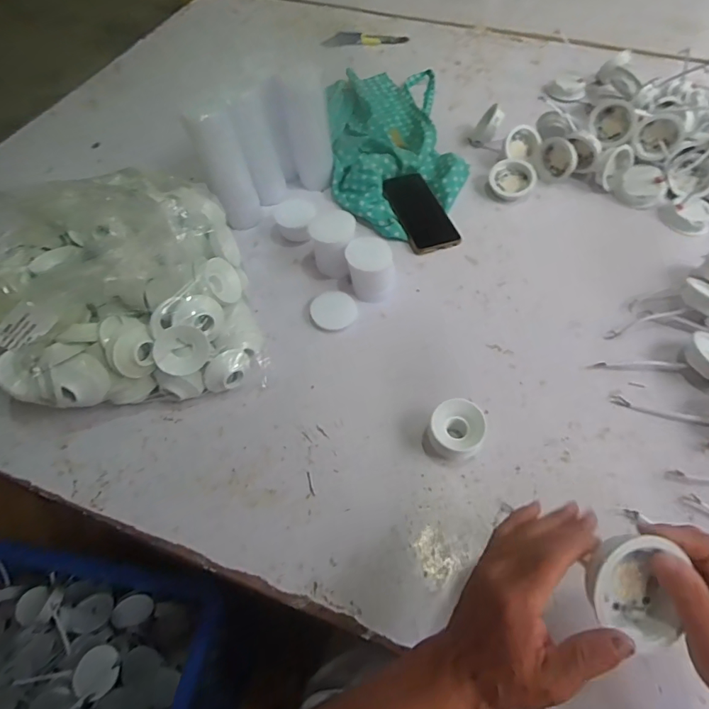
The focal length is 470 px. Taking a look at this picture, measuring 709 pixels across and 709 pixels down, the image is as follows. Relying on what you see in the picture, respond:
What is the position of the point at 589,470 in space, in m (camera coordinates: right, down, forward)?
(0.255, 0.124, 0.513)

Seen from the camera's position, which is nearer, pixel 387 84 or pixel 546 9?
pixel 387 84

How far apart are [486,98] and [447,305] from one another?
0.53 m

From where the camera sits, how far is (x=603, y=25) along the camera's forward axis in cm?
103.8

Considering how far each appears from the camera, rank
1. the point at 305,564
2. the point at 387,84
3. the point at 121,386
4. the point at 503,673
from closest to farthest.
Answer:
the point at 503,673 → the point at 305,564 → the point at 121,386 → the point at 387,84

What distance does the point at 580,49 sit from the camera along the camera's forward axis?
3.167 feet

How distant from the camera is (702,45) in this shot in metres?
1.00

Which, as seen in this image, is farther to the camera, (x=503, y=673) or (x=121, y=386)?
(x=121, y=386)

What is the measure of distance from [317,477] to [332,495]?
25 mm

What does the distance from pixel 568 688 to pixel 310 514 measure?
0.27 m

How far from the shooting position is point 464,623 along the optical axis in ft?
1.11

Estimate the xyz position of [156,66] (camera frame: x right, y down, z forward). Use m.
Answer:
(-0.428, -0.624, 0.972)

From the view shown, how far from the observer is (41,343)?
0.51 metres

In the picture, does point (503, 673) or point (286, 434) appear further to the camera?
point (286, 434)

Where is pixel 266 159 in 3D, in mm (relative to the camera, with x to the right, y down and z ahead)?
(-134, -298, 694)

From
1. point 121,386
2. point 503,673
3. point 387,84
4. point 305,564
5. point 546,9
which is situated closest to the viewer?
point 503,673

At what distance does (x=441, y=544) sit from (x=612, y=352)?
1.048ft

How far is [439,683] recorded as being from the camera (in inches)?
12.96

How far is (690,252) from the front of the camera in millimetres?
651

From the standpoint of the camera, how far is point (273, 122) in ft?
2.15

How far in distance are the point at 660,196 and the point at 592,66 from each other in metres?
0.43

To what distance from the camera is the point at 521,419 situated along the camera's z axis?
547 millimetres

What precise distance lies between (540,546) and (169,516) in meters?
0.36
